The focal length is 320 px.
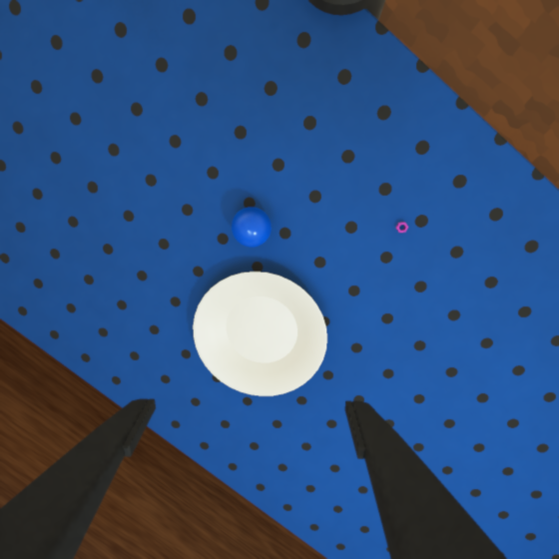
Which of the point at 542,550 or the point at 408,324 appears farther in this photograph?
the point at 542,550

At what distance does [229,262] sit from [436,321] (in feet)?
0.774

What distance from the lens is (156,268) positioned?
368 millimetres

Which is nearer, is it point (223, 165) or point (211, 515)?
point (223, 165)

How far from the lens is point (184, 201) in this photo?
0.343 meters

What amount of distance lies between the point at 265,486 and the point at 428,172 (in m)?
0.440

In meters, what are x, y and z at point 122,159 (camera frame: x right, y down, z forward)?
(-0.167, -0.128, 0.339)

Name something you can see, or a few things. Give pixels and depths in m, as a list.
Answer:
- nut (403,230): 0.320 m
- plate (260,333): 0.371 m
- ball (251,227): 0.302 m

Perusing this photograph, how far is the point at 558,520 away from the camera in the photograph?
1.302ft

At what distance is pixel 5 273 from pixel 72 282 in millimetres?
89

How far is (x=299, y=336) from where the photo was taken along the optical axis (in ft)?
1.195

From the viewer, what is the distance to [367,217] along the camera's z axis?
325 millimetres

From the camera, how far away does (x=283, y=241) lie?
34.2cm

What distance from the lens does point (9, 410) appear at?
522 millimetres

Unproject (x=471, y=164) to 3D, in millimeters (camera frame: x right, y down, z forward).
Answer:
(181, -108, 301)

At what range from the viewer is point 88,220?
362 millimetres

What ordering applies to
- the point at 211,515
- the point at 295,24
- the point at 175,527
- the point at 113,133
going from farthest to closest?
the point at 211,515 → the point at 175,527 → the point at 113,133 → the point at 295,24

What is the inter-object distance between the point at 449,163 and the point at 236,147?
20.7 cm
